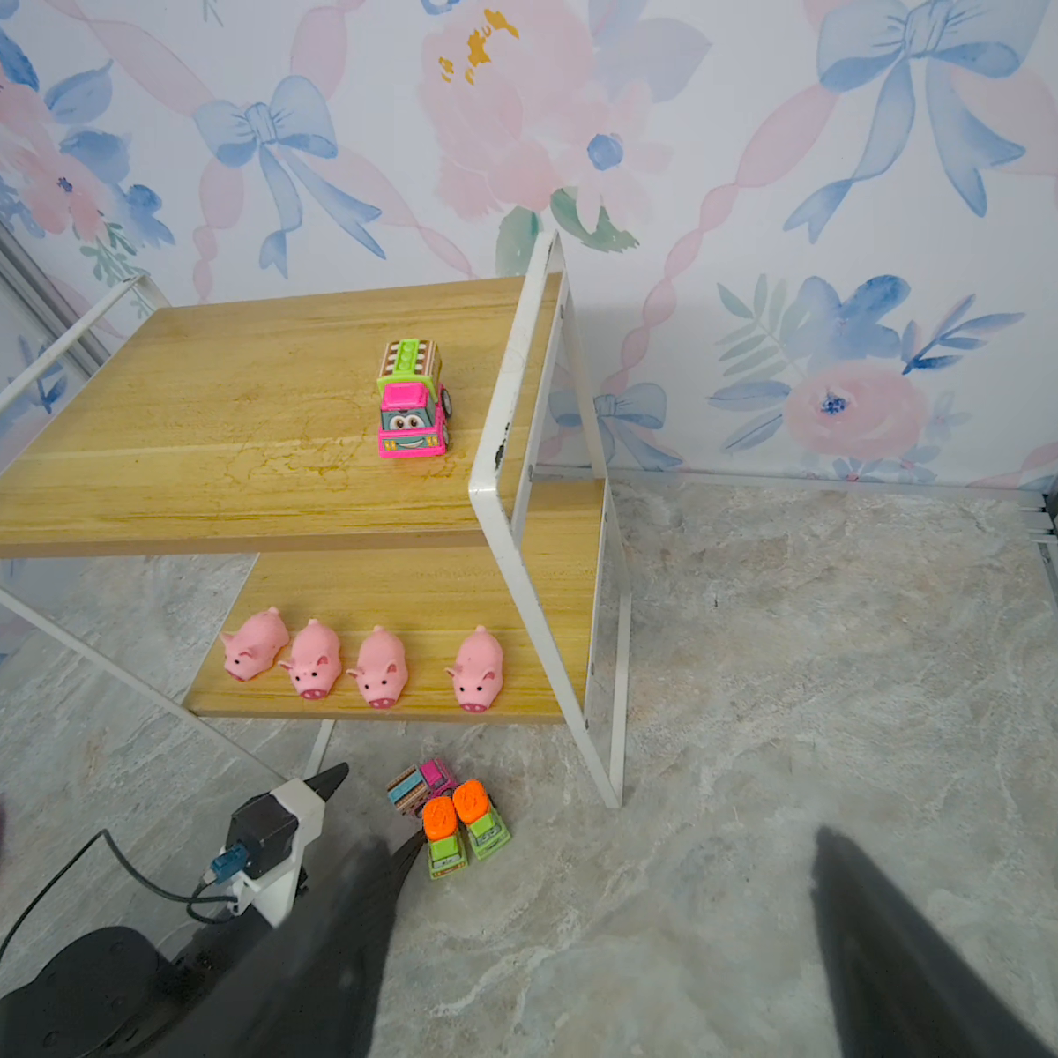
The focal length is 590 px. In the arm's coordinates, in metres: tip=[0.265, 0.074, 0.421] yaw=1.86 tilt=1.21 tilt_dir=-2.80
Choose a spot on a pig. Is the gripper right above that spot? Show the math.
Pig: at (474, 670)
Spot straight below the gripper: (671, 1048)
Error right in the image ≈ -0.105 m
Error up in the image ≈ 0.165 m
Image right, in the arm's axes = (cos(yaw), sin(yaw)) = (cos(1.86), sin(1.86)) = (-0.285, 0.958)
Image up, in the arm's axes = (-sin(yaw), cos(yaw)) = (-0.958, -0.285)
Move = error right · image right + error up · image up = -0.105 · (-0.285, 0.958) + 0.165 · (-0.958, -0.285) = (-0.128, -0.148) m
Target = tip + move = (0.265, 0.074) + (-0.128, -0.148) = (0.137, -0.074) m
Length of the move = √((-0.128)² + (-0.148)²) = 0.196 m
Lined up (within 0.02 m)? 0.196 ≥ 0.02, so no
